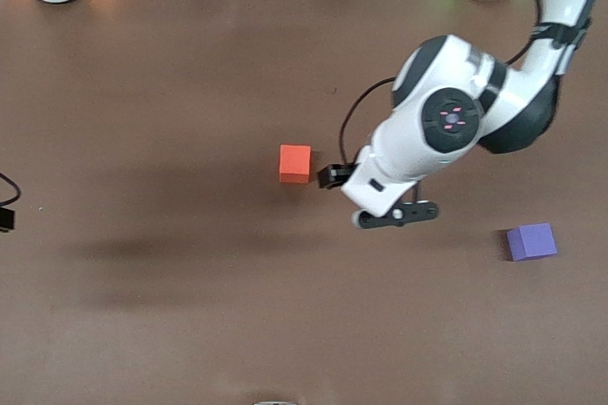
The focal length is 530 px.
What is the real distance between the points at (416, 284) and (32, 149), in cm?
86.1
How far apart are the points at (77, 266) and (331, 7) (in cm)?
81.9
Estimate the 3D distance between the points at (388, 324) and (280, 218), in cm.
29.6
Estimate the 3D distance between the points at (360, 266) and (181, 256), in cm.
36.3
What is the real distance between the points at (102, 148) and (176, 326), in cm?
41.8
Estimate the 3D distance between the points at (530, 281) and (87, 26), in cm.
113.2
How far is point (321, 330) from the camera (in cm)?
101.2
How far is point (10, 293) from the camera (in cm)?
104.9
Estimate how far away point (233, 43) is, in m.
1.24
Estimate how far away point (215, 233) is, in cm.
109.2
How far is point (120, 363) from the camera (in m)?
1.00
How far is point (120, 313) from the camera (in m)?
1.04
